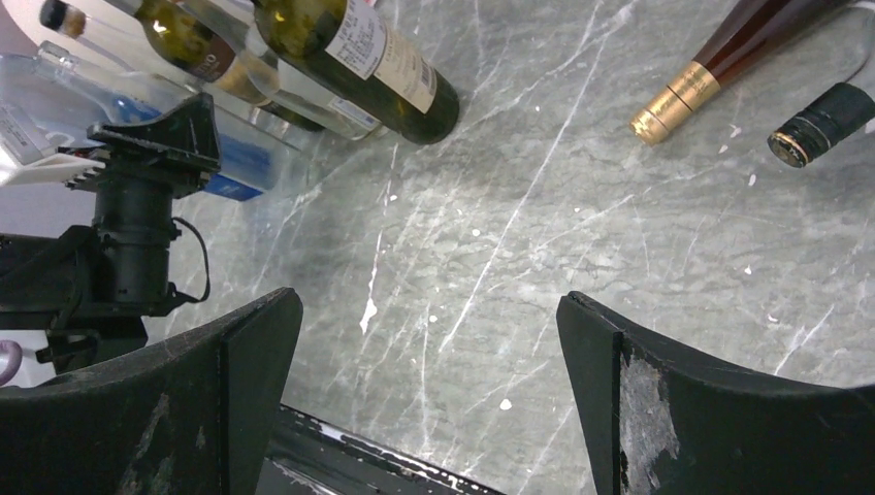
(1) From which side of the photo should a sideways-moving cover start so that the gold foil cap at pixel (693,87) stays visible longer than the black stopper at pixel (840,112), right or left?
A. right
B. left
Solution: A.
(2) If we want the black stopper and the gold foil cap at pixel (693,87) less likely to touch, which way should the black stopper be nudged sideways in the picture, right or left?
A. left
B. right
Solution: B.
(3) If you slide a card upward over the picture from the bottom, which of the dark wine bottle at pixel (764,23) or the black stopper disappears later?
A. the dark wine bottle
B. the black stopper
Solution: A.
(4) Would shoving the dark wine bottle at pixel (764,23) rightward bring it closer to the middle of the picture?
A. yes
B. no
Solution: B.
